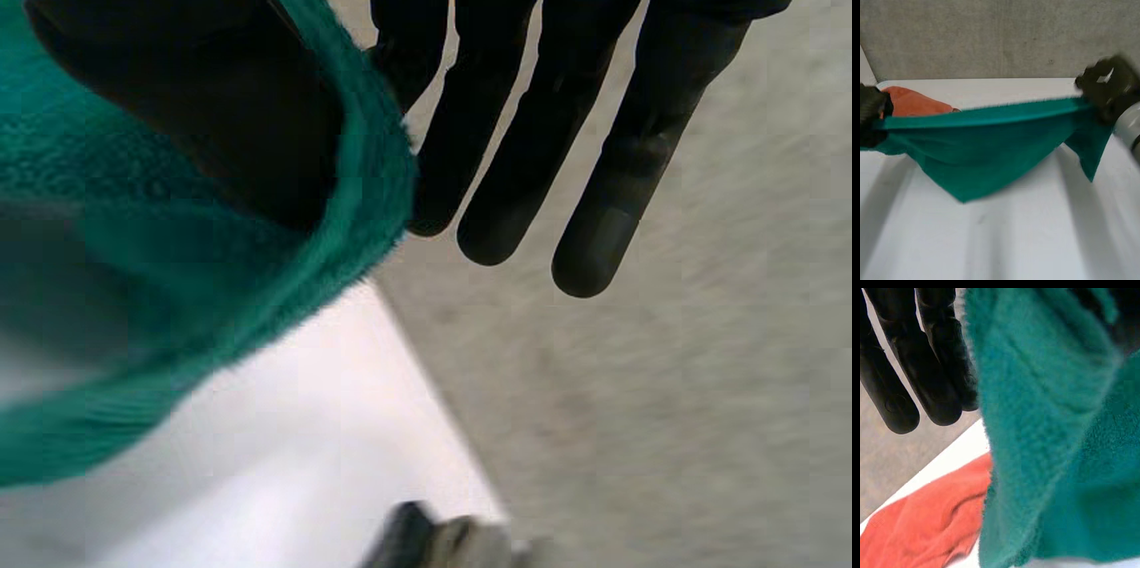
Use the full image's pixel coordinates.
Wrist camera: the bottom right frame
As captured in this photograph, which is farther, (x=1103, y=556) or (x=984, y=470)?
(x=984, y=470)

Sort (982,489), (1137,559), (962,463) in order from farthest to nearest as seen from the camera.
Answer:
1. (962,463)
2. (982,489)
3. (1137,559)

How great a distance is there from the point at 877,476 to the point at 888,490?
4.8 centimetres

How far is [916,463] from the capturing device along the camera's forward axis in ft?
2.375

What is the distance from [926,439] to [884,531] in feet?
0.907

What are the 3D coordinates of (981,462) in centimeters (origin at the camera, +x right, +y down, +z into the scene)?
(-3.3, 6.0, 48.2)

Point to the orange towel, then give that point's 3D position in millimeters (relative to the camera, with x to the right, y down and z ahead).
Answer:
(919, 532), at (-126, 164, 425)

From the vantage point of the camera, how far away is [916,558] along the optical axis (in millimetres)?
391

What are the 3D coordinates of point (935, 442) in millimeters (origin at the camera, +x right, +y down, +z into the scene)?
(-175, 39, 737)

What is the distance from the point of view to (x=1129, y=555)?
0.273 meters

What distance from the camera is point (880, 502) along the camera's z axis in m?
0.699

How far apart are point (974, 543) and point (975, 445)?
29.5cm

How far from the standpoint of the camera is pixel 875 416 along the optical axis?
0.657m

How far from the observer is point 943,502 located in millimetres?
430

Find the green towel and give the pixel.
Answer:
(1061,433)

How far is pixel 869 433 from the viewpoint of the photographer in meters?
0.657

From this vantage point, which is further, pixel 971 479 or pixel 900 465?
pixel 900 465

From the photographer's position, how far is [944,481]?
1.555 ft

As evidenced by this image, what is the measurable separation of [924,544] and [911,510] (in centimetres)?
7.9
